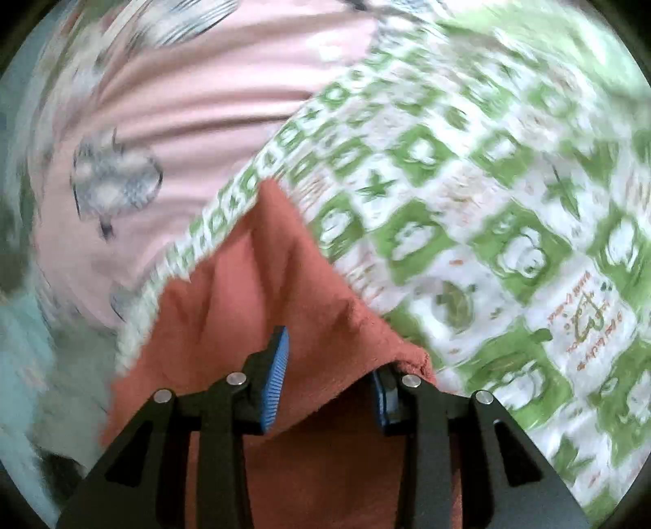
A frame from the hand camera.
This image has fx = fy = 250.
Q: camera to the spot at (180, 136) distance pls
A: The camera is 28.1 centimeters from the spot at (180, 136).
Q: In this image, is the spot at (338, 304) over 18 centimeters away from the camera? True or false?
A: false
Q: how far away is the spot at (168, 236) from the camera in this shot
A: Approximately 38.6 centimeters.
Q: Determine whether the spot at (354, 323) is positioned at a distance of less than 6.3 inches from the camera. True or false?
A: true
